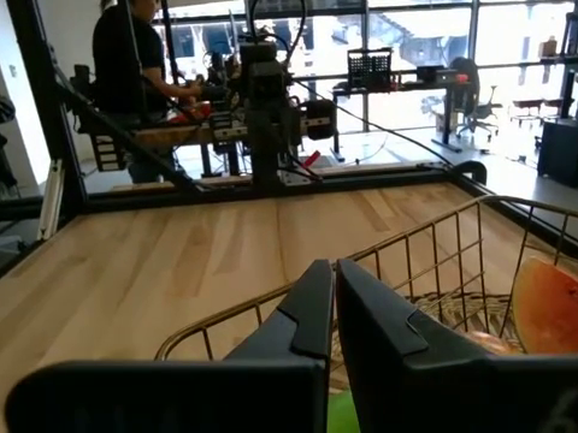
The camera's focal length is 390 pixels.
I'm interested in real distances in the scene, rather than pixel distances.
* **measured distance the spot at (x=199, y=218) to the spot at (x=500, y=247):** 47.0 centimetres
* **measured distance the spot at (x=547, y=22) to the spot at (x=540, y=164):** 158.7 centimetres
* **measured distance the spot at (x=298, y=250) to the spot at (x=349, y=209):** 17.4 centimetres
* **camera depth of the spot at (x=540, y=164):** 364.8 centimetres
